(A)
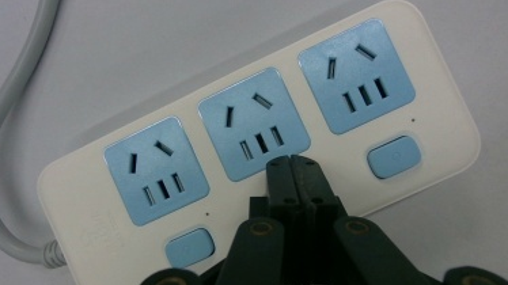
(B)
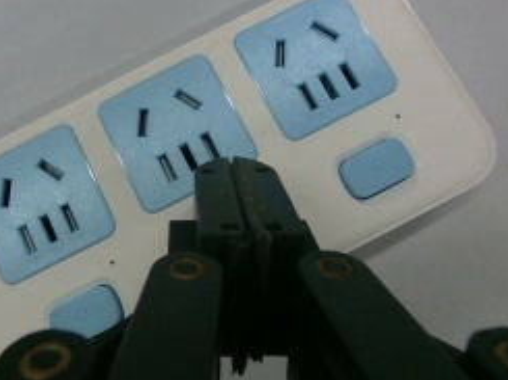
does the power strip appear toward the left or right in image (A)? right
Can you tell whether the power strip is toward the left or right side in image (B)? left
